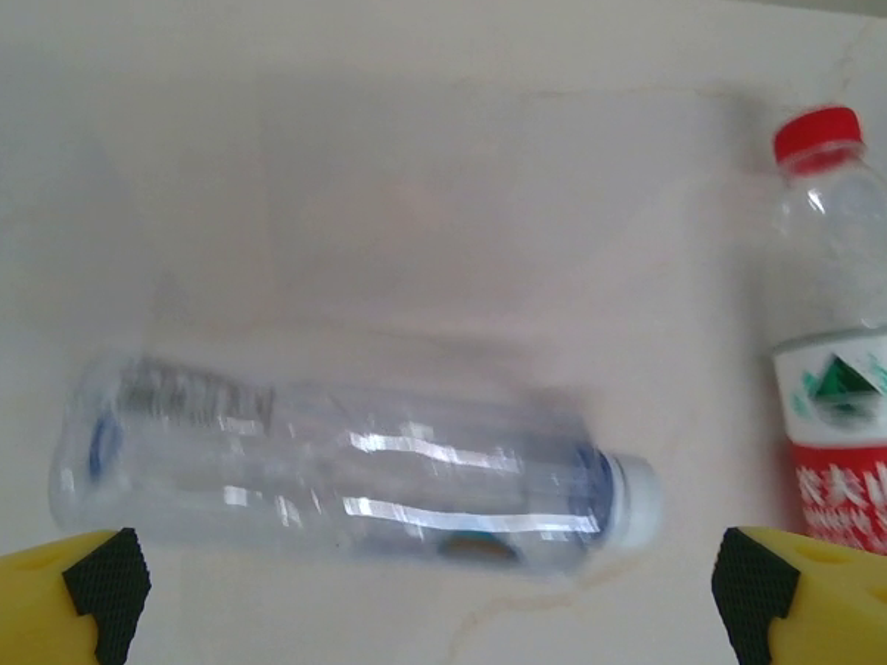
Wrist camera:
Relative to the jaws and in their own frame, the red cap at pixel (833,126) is 17 centimeters to the right, 5 centimeters up and 19 centimeters forward.
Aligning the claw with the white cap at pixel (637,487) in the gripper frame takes 7 centimeters to the right and 5 centimeters down.
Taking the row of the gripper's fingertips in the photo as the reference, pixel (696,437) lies above it.
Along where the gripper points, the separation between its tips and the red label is 10 centimeters.
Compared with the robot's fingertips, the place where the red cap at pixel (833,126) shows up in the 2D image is higher.
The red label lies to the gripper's right.
